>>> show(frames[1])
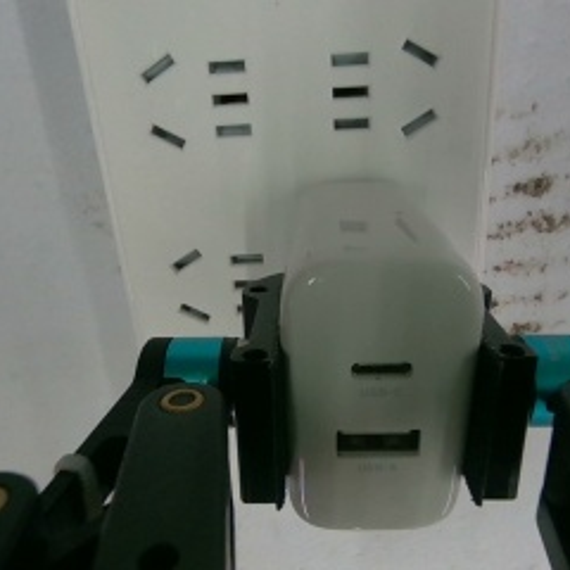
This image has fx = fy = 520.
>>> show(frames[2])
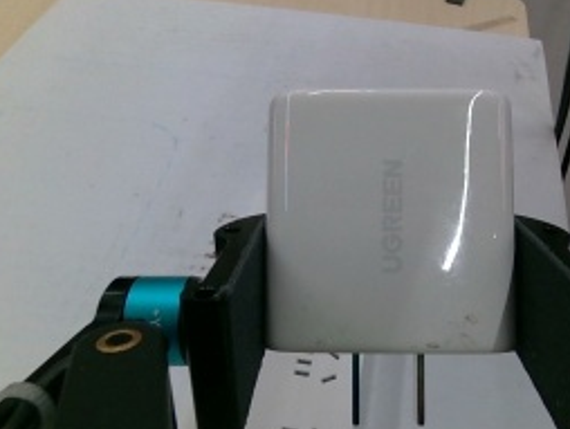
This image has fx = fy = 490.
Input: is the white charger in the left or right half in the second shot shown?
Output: right
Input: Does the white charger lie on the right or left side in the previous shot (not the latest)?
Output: right
